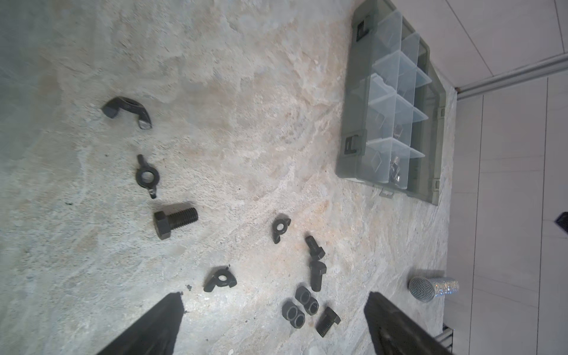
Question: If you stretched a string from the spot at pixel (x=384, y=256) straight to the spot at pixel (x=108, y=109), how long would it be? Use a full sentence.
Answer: The actual distance between the spot at pixel (x=384, y=256) and the spot at pixel (x=108, y=109) is close to 0.503m.

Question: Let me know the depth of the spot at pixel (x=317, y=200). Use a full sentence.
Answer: The z-distance from the camera to the spot at pixel (x=317, y=200) is 0.326m.

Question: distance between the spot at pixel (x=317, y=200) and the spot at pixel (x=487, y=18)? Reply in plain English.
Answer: Straight-line distance, the spot at pixel (x=317, y=200) to the spot at pixel (x=487, y=18): 0.563m.

